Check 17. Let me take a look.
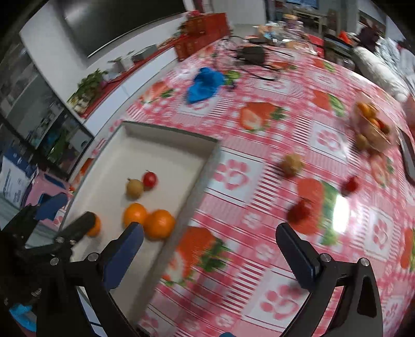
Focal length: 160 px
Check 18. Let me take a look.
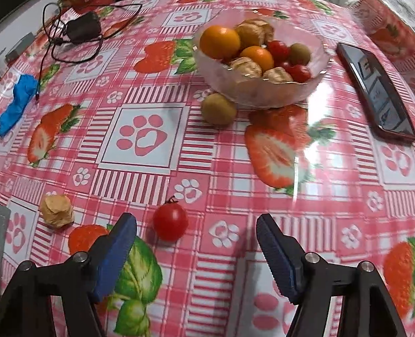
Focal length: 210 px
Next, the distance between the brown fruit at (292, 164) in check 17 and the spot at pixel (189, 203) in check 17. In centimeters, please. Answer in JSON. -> {"estimate_cm": 12.9}
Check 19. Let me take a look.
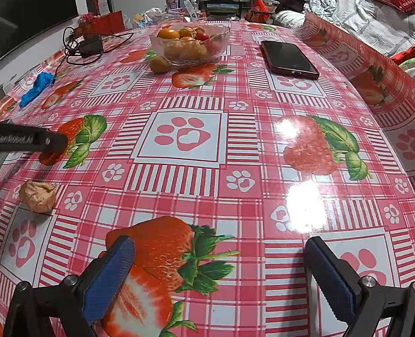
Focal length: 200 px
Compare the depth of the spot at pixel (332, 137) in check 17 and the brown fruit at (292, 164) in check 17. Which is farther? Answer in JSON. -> {"estimate": "spot at pixel (332, 137) in check 17"}
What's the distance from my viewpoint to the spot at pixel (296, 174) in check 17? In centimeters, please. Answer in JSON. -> {"estimate_cm": 19.0}
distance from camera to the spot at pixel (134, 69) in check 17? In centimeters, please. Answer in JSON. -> {"estimate_cm": 127.1}
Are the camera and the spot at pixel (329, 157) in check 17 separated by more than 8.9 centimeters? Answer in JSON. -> {"estimate": true}
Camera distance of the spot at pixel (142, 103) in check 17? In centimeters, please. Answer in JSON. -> {"estimate_cm": 31.0}
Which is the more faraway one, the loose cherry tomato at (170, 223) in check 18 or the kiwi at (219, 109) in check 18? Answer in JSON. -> {"estimate": "kiwi"}
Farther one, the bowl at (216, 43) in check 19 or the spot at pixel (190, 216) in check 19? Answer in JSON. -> {"estimate": "bowl at (216, 43) in check 19"}
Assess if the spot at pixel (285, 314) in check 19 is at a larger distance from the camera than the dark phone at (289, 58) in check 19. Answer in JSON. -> {"estimate": false}
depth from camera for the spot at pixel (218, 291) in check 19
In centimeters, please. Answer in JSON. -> {"estimate_cm": 9.4}
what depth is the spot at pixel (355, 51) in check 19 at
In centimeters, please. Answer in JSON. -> {"estimate_cm": 24.9}
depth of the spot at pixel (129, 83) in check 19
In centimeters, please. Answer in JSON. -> {"estimate_cm": 25.3}
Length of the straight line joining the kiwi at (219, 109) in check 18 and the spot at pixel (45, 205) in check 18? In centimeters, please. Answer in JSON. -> {"estimate_cm": 15.6}
